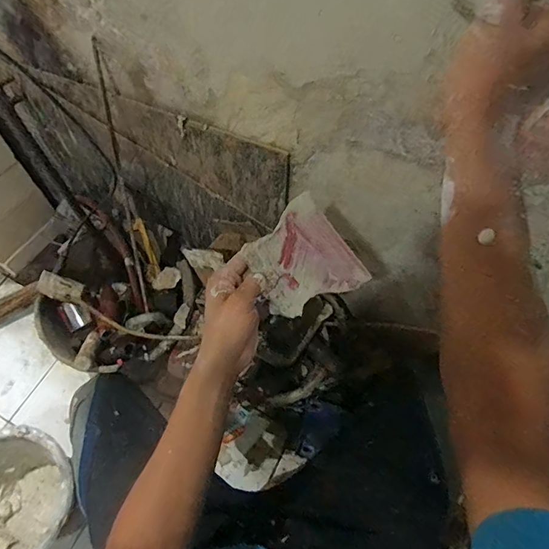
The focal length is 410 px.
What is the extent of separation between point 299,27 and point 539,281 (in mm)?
460

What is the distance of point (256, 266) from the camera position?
472 mm

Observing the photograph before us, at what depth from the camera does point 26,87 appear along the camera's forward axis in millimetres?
737

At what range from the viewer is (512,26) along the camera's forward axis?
0.954ft

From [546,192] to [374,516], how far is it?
1.518 feet

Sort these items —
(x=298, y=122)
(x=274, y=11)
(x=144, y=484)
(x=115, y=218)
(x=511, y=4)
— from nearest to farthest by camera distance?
(x=511, y=4) < (x=144, y=484) < (x=274, y=11) < (x=298, y=122) < (x=115, y=218)

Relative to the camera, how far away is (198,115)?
0.628 meters

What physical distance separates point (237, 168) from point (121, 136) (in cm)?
23.7

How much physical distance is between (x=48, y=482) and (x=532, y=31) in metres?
1.072

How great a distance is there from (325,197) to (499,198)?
1.153 feet

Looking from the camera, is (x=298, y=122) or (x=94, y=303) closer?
(x=298, y=122)

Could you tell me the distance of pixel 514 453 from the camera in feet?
1.045

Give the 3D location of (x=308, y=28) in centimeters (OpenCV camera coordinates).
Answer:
(3.6, -26.5, 46.1)

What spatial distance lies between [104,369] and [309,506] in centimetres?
42.5

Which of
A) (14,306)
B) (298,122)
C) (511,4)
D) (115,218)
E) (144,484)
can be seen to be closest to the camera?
(511,4)

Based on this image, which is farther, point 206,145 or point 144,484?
point 206,145

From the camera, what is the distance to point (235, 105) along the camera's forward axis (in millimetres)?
585

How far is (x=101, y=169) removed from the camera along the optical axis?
838 millimetres

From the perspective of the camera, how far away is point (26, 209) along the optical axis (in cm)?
102.0

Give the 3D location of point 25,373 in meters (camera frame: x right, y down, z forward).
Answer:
(-0.621, 0.247, 0.980)

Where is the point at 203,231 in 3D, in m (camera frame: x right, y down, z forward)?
(-0.151, -0.090, 0.864)

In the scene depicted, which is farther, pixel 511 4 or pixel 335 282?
pixel 335 282

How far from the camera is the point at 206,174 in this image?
0.721m
